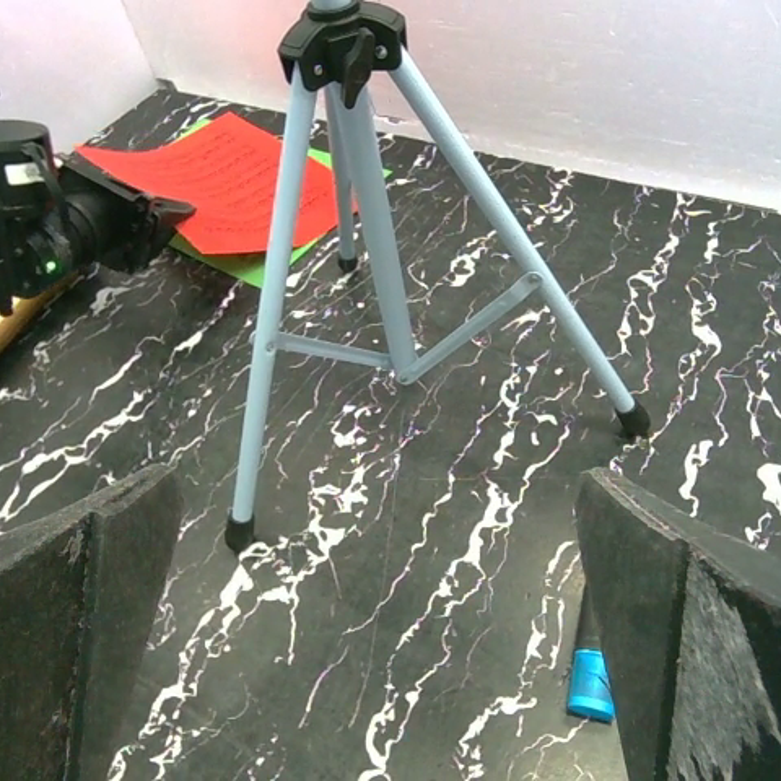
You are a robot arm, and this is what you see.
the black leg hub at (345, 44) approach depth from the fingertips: 25.2 cm
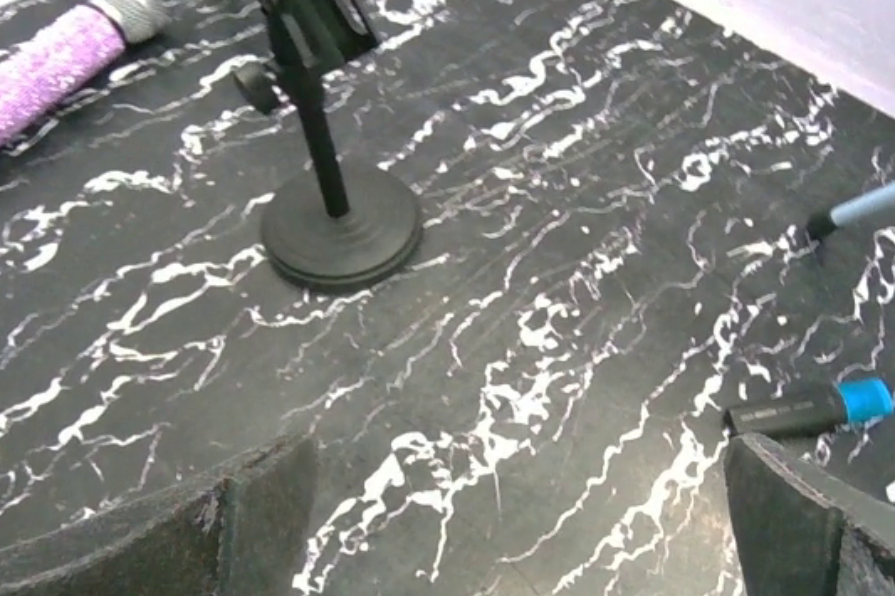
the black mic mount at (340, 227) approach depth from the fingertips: 31.4 cm
